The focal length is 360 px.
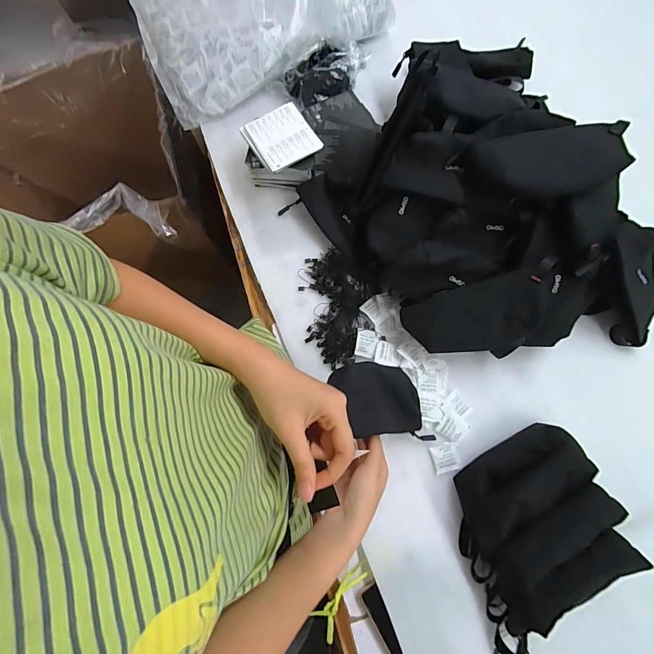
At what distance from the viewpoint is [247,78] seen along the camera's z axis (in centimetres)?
64.3

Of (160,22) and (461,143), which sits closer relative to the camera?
(461,143)

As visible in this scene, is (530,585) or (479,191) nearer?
(530,585)

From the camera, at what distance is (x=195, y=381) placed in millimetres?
268

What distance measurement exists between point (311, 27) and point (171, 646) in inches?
33.59

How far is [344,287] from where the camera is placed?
57.8 centimetres

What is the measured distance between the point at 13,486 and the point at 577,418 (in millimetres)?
653

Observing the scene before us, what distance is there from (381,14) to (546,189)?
503 mm

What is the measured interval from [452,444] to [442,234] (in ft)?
1.01

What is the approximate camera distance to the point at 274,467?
33.7cm

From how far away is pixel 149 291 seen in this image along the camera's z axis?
34.5 centimetres

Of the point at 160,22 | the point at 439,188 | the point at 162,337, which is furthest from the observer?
the point at 160,22

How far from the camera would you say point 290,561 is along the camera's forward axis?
37.4cm

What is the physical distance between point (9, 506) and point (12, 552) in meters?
0.02

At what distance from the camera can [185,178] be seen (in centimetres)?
96.0

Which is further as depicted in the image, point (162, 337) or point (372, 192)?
point (372, 192)

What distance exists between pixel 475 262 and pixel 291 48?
1.685 ft

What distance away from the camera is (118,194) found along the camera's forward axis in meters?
0.81

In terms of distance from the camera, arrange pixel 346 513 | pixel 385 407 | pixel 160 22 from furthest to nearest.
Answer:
pixel 160 22, pixel 385 407, pixel 346 513

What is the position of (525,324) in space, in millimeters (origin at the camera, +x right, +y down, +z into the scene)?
(273, -3, 492)

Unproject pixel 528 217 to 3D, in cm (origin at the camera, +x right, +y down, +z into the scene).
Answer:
(27.9, -15.1, 49.5)

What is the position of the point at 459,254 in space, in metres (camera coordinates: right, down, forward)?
(0.183, -0.100, 0.493)

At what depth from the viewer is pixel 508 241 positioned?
52.1 centimetres
